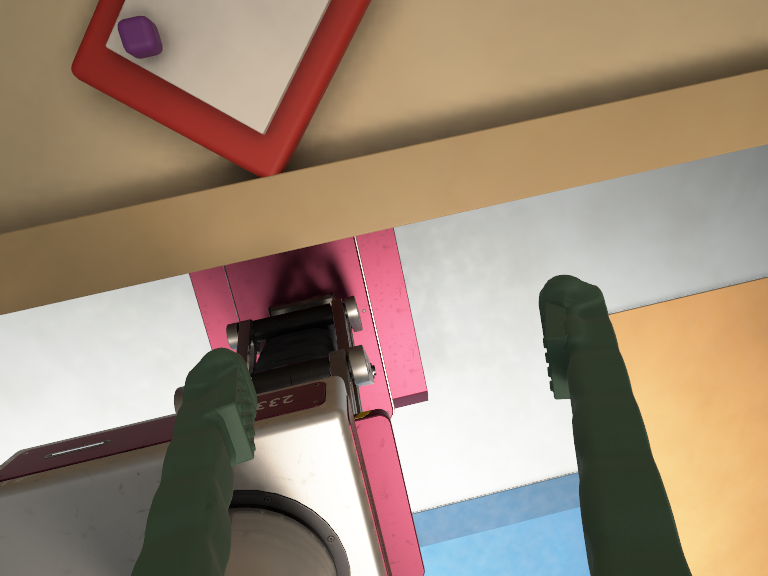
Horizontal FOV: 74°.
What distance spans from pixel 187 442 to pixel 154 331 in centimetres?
150.3

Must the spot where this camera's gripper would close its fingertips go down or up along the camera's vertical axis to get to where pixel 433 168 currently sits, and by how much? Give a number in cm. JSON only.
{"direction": "up", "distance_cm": 14.5}

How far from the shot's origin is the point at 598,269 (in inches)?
62.18

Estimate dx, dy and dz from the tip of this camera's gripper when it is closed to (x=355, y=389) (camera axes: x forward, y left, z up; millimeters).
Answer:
(638, 48, -141)

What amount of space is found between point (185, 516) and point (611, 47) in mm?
648

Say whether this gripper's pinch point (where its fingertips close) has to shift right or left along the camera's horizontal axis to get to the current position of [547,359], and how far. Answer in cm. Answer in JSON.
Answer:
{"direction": "right", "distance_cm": 3.9}

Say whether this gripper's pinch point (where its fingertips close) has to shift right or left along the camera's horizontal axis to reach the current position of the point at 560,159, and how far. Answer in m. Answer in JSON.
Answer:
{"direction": "right", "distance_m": 0.186}

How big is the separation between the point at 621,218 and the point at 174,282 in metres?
1.334

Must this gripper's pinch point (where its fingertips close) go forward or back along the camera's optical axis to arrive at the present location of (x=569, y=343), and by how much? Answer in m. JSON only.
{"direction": "back", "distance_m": 0.045}

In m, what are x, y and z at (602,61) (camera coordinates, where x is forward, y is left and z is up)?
(0.583, -0.248, 0.257)

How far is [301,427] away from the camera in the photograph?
0.389m

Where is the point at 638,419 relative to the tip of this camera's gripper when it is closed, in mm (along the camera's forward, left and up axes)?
(-80, -43, -5)

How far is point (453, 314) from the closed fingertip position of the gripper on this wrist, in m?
1.410

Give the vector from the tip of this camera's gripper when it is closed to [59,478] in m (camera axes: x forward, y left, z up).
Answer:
(0.209, 0.244, -0.122)

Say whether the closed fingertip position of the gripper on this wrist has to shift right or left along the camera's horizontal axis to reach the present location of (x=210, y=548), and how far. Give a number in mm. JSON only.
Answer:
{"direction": "left", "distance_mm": 34}

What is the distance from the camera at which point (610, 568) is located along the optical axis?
0.216 feet

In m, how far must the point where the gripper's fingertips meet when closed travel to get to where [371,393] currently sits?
1.156

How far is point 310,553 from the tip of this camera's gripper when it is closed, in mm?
273

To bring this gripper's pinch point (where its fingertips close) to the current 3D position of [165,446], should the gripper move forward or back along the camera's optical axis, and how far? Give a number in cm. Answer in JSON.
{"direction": "forward", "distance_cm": 21.7}

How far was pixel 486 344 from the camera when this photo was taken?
5.236ft
